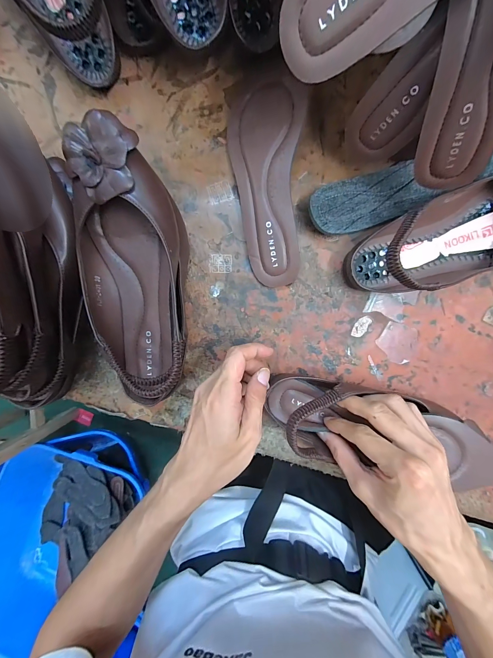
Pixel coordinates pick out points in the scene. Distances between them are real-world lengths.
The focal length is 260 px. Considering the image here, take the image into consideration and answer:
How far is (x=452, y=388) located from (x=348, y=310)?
15.9 centimetres

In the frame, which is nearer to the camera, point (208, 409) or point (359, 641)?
point (208, 409)

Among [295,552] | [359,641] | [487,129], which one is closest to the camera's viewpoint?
[487,129]

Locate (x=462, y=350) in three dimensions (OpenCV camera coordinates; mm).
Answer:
(252, 25, 308)

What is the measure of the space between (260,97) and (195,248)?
0.538 ft

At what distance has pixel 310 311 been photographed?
306 millimetres

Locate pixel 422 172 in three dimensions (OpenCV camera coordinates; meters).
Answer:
(0.155, -0.138, 0.233)

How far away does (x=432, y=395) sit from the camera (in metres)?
0.315

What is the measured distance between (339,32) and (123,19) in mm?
257

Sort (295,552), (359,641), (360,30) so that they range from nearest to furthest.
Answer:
(360,30) → (359,641) → (295,552)

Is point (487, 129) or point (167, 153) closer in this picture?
point (487, 129)

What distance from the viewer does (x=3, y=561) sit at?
98.0 centimetres

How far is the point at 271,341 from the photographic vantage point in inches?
12.17

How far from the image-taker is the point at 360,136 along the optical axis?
9.64 inches

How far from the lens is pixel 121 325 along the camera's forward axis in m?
0.269

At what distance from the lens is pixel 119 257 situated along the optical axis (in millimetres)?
260

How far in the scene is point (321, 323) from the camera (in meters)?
0.307

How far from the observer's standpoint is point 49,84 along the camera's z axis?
289 millimetres

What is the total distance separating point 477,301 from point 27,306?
448 mm

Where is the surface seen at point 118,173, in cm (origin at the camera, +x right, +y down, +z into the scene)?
(-10.2, -12.5, 21.2)

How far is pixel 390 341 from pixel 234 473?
0.224 m

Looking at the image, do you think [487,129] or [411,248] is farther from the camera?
[411,248]

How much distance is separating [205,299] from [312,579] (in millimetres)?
354
